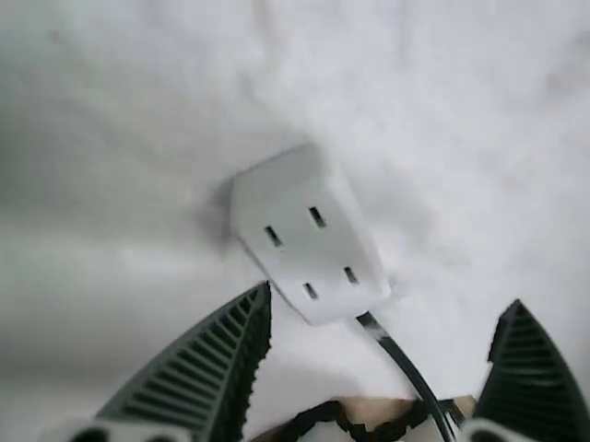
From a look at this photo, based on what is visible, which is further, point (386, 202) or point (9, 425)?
point (9, 425)

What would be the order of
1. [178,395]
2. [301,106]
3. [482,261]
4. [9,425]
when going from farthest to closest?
1. [9,425]
2. [482,261]
3. [301,106]
4. [178,395]

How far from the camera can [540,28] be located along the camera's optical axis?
0.338 feet

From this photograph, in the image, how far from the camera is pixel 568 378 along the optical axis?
85 millimetres

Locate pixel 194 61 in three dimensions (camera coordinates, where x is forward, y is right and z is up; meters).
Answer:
(0.100, -0.024, 0.039)

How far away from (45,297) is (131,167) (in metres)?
0.06

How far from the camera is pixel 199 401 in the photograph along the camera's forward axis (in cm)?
8.4

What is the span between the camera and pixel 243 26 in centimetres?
9.7

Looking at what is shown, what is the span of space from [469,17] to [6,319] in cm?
16.8

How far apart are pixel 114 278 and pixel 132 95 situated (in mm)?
63

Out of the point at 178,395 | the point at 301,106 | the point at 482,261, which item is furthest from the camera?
the point at 482,261

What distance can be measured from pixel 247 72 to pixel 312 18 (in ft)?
0.06

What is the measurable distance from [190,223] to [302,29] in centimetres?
6.3

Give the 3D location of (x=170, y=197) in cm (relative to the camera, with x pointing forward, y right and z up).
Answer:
(12.1, -3.7, 0.7)

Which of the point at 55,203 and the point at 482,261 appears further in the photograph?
the point at 482,261

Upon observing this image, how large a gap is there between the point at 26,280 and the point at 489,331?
6.72 inches

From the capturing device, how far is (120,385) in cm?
16.9

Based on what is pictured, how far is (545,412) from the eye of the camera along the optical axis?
7.9 cm

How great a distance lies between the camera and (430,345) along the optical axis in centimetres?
17.2

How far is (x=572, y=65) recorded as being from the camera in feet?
0.36

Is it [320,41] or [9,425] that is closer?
[320,41]

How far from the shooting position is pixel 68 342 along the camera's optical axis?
0.15 meters

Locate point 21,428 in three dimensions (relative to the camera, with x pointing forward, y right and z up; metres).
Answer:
(0.180, -0.120, -0.090)
